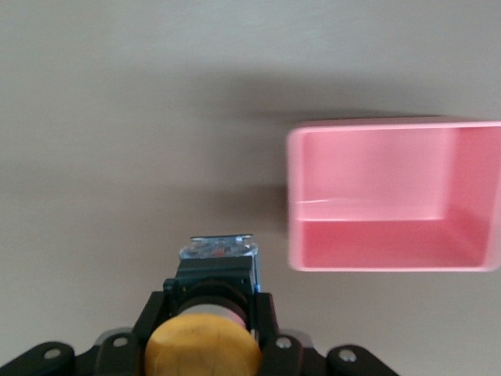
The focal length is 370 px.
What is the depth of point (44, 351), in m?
0.11
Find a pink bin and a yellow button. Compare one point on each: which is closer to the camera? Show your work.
Pink bin: pixel (393, 194), depth ~ 31.9 cm
Yellow button: pixel (202, 359), depth ~ 11.2 cm
Comparison: 11.2 < 31.9
Closer: yellow button
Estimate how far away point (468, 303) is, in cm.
34.9
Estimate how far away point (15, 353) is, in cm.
41.8
